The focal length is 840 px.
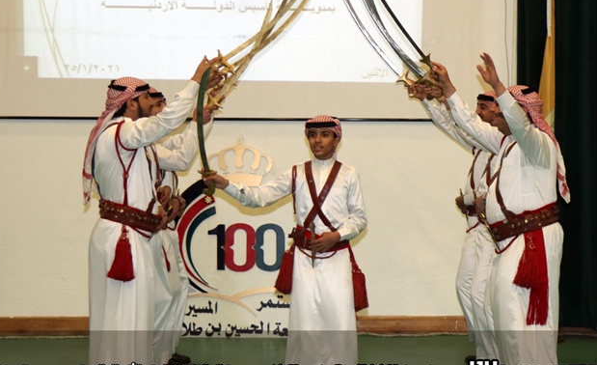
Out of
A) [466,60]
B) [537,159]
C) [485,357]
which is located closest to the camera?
[537,159]

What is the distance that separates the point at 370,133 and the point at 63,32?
95.8 inches

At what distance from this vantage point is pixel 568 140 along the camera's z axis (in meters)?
6.34

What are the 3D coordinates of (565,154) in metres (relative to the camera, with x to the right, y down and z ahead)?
(2.04, -0.21, 6.35)

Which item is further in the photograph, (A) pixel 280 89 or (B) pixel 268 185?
(A) pixel 280 89

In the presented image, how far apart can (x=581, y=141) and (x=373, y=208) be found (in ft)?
5.40

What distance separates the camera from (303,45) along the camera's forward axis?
252 inches

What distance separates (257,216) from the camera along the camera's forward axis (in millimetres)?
6385

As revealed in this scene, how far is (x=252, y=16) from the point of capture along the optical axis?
251 inches

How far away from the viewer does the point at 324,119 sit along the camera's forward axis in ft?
14.1

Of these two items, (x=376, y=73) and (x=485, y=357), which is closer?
(x=485, y=357)

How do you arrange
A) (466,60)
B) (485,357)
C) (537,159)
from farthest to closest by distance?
(466,60)
(485,357)
(537,159)

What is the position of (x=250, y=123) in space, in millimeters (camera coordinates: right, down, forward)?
(-364, -448, 6363)

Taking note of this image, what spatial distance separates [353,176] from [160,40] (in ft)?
8.58

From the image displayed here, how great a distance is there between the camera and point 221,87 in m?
4.69

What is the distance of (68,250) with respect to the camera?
6.41 m

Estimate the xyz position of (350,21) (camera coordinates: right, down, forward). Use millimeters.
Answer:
(398, -1225, 6408)

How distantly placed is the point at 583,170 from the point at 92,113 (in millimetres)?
3719

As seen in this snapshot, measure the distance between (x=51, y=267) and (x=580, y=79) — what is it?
13.9 ft

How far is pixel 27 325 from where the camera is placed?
6.37 metres

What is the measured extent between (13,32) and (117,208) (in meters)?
2.69

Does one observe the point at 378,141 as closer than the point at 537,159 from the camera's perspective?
No

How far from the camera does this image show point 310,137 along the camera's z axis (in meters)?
4.37
